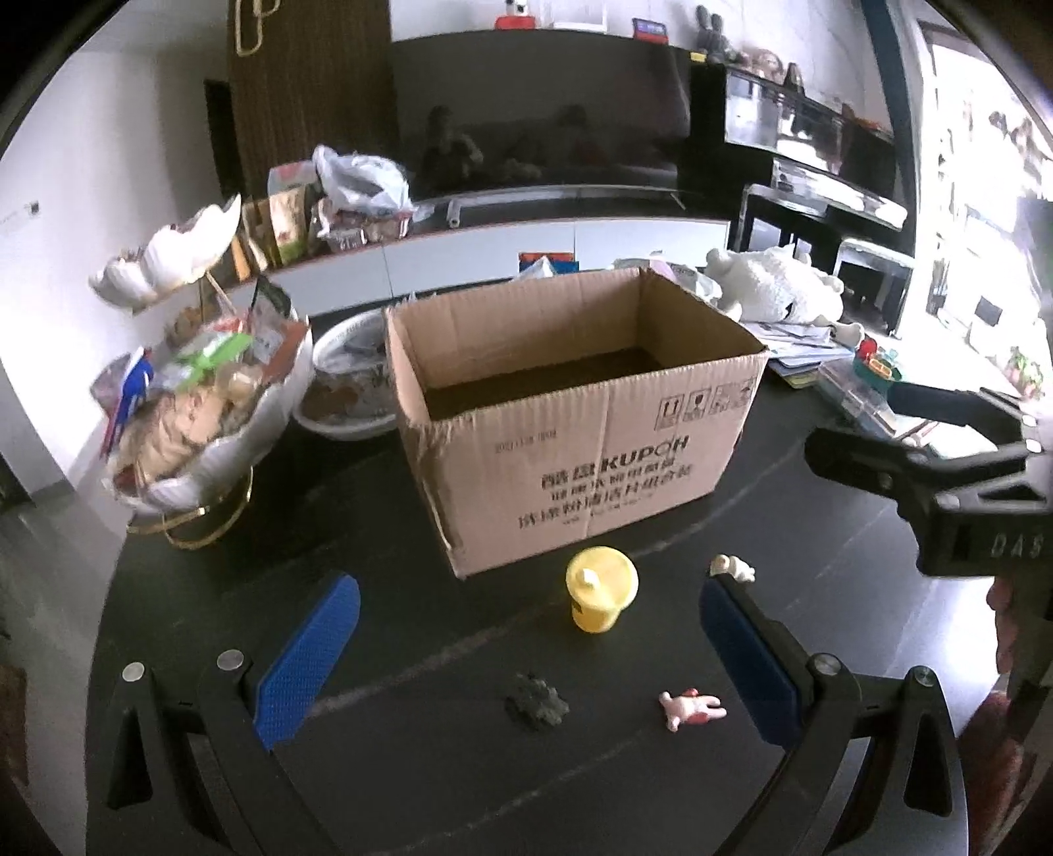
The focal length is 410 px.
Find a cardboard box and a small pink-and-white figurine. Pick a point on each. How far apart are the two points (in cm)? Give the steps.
Cardboard box: at (579, 405), depth ≈ 20.2 cm
Small pink-and-white figurine: at (692, 708), depth ≈ 19.9 cm
Difference in the image plane ≈ 19.4 cm
Depth difference = 20.2 - 19.9 = 0.3 cm
Straight-line distance = √(difference in the image plane² + depth difference²) = √(19.4² + 0.3²) = 19.4 cm
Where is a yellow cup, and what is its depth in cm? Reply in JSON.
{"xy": [601, 575], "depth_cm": 22.9}
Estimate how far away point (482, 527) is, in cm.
24.9
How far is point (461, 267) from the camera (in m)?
1.25
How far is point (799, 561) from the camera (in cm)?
27.7
